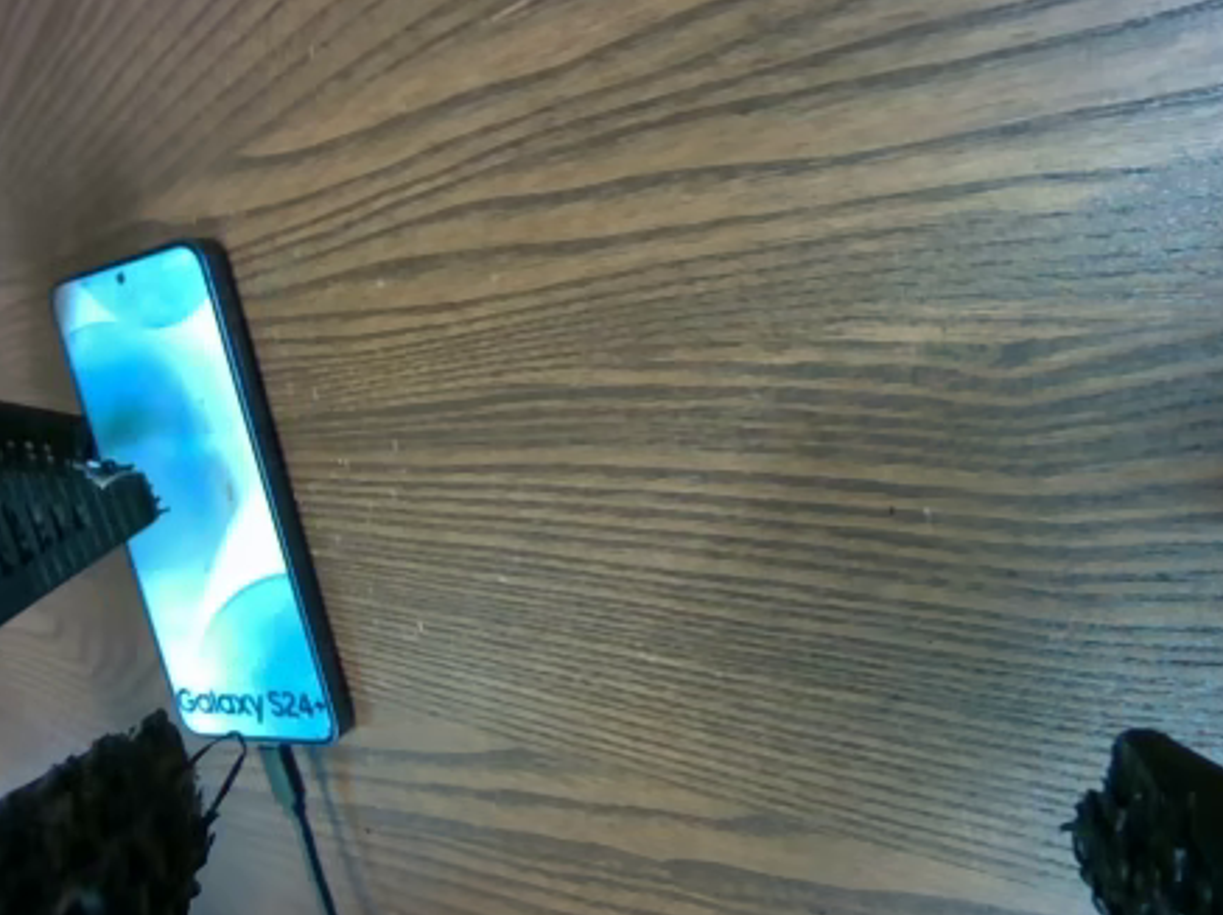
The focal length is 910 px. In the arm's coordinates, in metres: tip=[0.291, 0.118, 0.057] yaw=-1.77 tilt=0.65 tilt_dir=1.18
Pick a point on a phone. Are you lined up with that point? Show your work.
Phone: pixel (149, 314)
Where the gripper would land if it went straight down: (918, 554)
Gap right in the image ≈ -0.238 m
Gap up in the image ≈ 0.014 m
Image right, in the arm's axes = (cos(yaw), sin(yaw)) = (cos(-1.77), sin(-1.77)) = (-0.198, -0.980)
Image up, in the arm's axes = (-sin(yaw), cos(yaw)) = (0.980, -0.198)
Move = gap right · image right + gap up · image up = -0.238 · (-0.198, -0.980) + 0.014 · (0.980, -0.198) = (0.061, 0.230) m
Goal = tip + move = (0.291, 0.118) + (0.061, 0.230) = (0.352, 0.348) m
Length of the move = √(0.061² + 0.230²) = 0.238 m
Lined up (within 0.02 m)? 0.238 ≥ 0.02, so no
